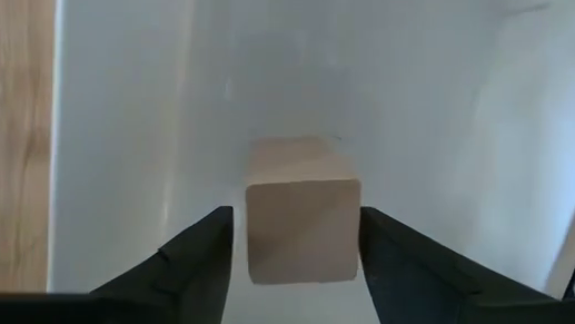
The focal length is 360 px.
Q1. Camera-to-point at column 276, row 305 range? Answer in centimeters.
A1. Approx. 17.5cm

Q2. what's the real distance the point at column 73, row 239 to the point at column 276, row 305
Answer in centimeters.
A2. Approx. 10.1cm

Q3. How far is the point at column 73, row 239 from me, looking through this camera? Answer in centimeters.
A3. Approx. 16.3cm

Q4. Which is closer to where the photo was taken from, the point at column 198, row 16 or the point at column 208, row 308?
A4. The point at column 208, row 308

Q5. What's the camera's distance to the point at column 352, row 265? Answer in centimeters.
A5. Approx. 10.1cm

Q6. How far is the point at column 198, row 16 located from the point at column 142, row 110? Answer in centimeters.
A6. Approx. 4.5cm

